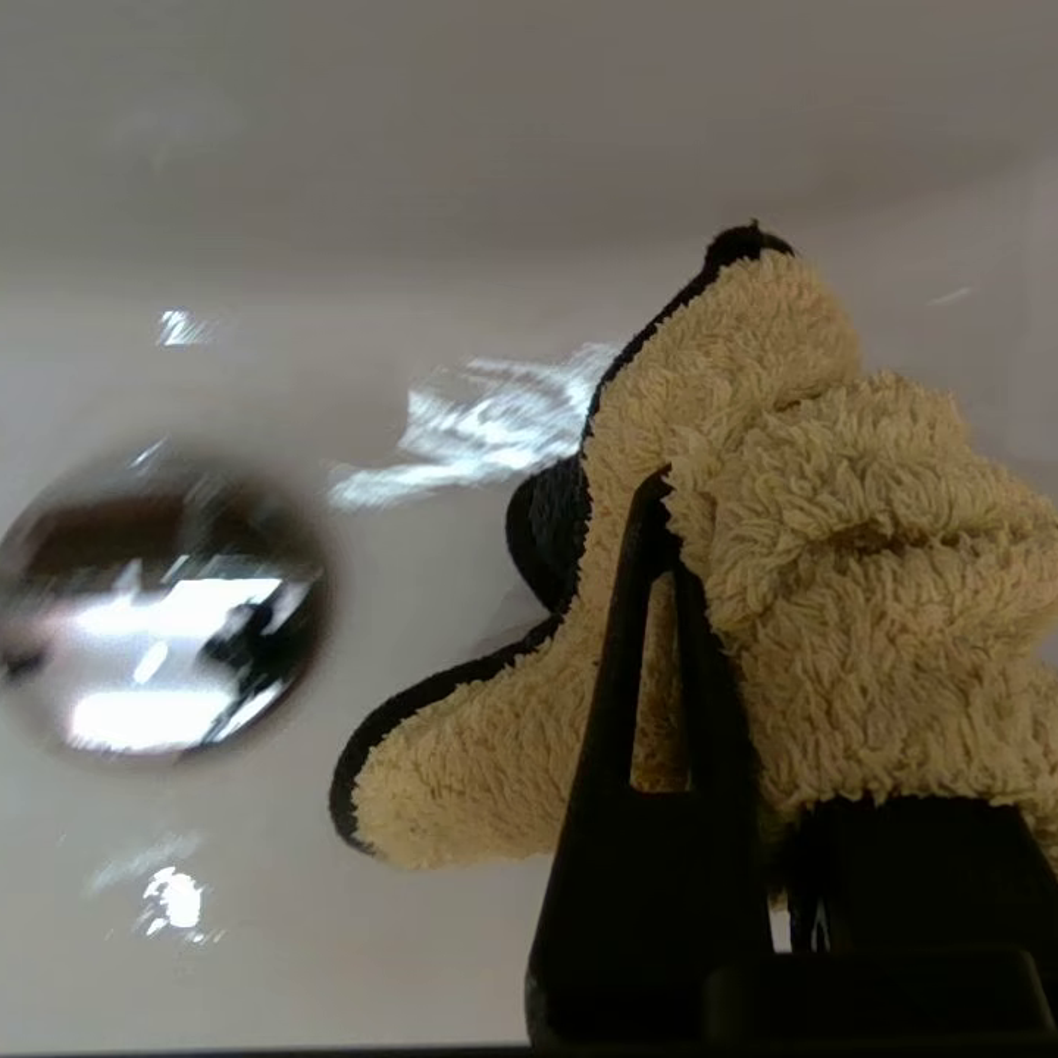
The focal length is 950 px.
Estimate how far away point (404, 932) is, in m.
0.210
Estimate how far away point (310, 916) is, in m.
0.209
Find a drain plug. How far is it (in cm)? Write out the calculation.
Position in the image: (155, 603)
Opposite edges: (157, 441), (157, 761)
Size in pixels = 761 - 441 = 320 px
Real size: about 7.1 cm
Distance = focal length * real size / size in pixels = 950 * 7.1 / 320 = 21.1 cm
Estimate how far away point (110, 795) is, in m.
0.205
